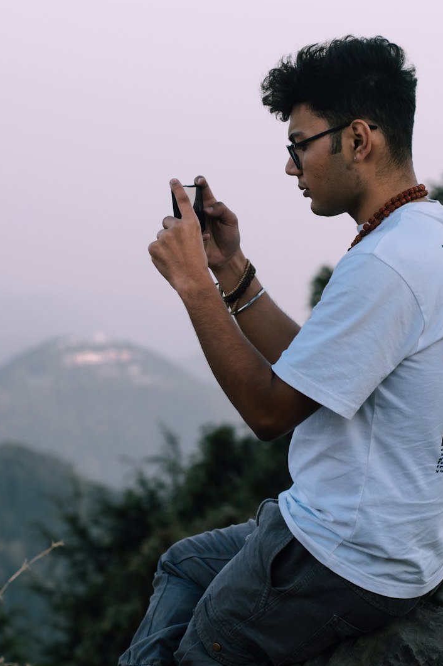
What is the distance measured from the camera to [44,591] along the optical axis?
2425 centimetres

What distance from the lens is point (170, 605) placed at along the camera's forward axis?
3060mm

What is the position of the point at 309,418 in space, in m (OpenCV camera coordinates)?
(0.25, 0.24, 2.54)

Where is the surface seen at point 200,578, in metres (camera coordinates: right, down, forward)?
(-0.07, 0.84, 3.12)

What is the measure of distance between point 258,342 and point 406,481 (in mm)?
1000

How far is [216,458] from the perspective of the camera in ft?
63.3

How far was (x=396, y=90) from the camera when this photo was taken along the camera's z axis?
2.64 metres

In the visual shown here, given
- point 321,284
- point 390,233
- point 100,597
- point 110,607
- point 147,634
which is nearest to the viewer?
point 390,233

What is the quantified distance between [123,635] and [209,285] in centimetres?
1453

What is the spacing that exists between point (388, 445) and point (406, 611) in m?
0.61

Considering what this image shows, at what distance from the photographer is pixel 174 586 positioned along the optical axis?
3117mm

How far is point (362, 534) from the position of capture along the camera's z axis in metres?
2.46

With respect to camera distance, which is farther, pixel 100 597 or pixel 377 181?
pixel 100 597

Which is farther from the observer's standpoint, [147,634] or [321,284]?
[321,284]

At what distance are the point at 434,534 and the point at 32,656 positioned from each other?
28.0 metres

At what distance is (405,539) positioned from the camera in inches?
97.9

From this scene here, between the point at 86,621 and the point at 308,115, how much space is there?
21521 millimetres

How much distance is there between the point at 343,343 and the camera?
2.32 meters

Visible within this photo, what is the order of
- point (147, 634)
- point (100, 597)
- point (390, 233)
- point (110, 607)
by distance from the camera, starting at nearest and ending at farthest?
1. point (390, 233)
2. point (147, 634)
3. point (110, 607)
4. point (100, 597)

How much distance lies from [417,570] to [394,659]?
1.29 feet

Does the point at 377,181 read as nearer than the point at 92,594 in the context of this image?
Yes

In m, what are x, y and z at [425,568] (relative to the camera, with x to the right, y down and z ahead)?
(0.58, 0.67, 2.57)

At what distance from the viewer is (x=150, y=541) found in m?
17.1
